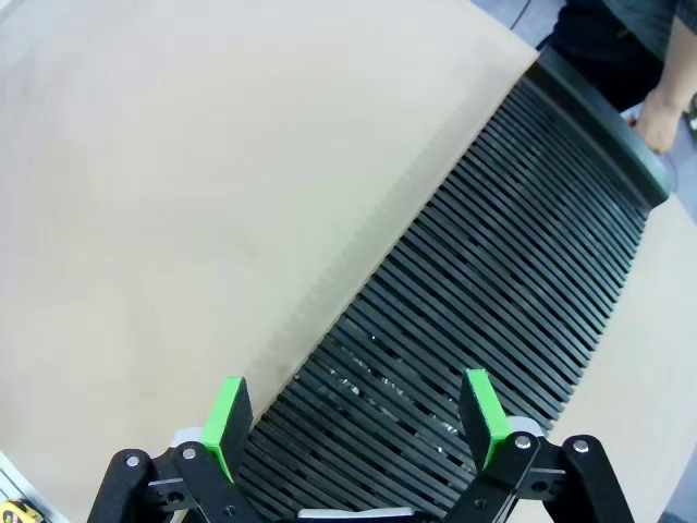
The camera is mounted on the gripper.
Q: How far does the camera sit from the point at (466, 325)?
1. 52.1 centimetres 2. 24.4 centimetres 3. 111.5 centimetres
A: 2.
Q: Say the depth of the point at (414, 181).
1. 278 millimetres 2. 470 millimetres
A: 1.
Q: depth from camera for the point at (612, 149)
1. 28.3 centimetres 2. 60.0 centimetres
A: 1.
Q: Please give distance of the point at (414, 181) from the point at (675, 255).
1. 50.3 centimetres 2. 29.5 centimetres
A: 2.
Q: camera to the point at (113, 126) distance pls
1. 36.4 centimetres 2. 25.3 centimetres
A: 2.
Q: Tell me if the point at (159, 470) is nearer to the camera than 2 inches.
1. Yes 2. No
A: 2.
